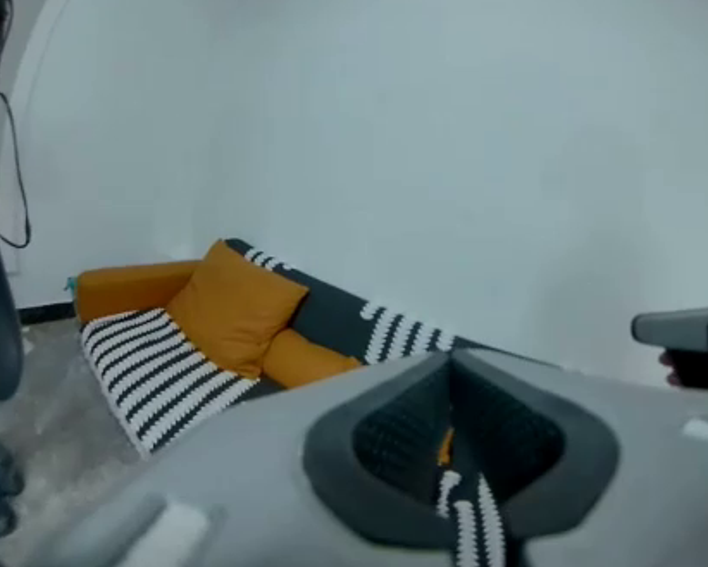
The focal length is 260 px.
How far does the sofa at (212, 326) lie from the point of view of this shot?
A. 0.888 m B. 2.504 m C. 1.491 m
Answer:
A
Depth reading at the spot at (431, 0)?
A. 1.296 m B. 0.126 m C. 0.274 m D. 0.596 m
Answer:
D
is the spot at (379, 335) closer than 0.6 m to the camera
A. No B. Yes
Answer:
A
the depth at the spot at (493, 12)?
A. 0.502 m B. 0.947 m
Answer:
A
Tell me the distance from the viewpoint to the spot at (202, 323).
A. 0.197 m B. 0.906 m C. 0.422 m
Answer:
B
